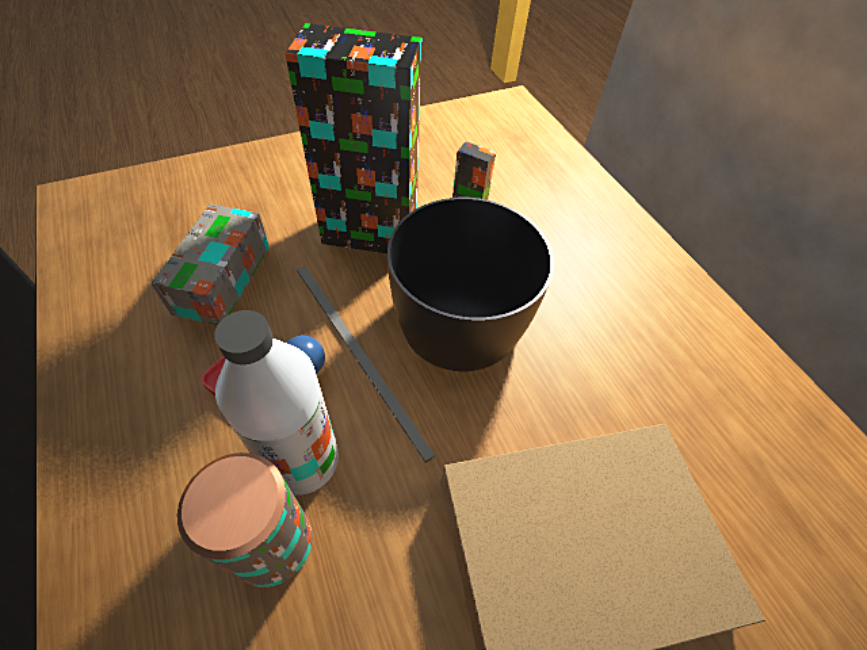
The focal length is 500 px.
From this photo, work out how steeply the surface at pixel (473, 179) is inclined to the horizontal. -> 90 degrees.
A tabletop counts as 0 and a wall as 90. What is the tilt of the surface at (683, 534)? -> 0 degrees.
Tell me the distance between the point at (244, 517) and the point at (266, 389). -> 81 mm.
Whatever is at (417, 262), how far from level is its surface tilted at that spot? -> 82 degrees.
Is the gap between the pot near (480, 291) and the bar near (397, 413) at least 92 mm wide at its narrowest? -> No.
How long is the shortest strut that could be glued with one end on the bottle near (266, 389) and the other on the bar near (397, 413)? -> 59 mm.
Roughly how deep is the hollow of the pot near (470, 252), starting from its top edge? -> 100 mm.
